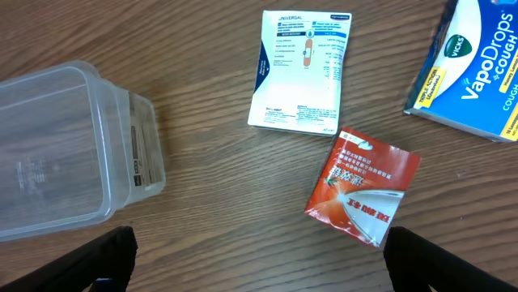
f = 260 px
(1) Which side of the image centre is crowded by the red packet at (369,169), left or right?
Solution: right
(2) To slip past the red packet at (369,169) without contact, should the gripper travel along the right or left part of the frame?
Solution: left
